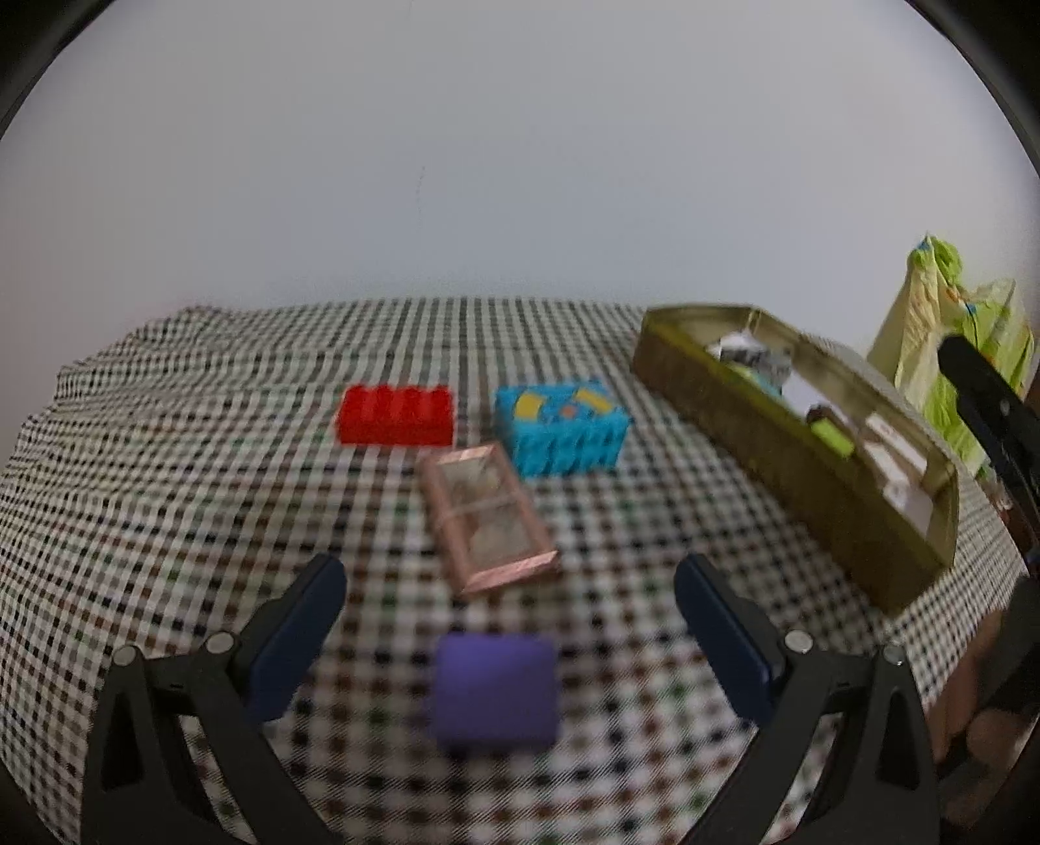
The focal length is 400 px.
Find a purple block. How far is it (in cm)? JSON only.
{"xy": [496, 689], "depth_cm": 10.3}
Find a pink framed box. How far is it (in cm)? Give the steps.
Location: (488, 527)
Edges: (431, 532), (530, 499)
Size in pixels = sqrt((530 - 431)^2 + (532 - 499)^2) = 104 px
True size: about 4.3 cm
Depth = focal length * true size / size in pixels = 400 * 4.3 / 104 = 16.5 cm
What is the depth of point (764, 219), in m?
0.359
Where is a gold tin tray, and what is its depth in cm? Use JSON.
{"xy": [780, 468], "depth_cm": 19.5}
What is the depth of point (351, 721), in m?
0.103
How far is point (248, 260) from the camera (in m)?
0.317
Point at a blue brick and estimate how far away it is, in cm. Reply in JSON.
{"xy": [561, 429], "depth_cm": 18.8}
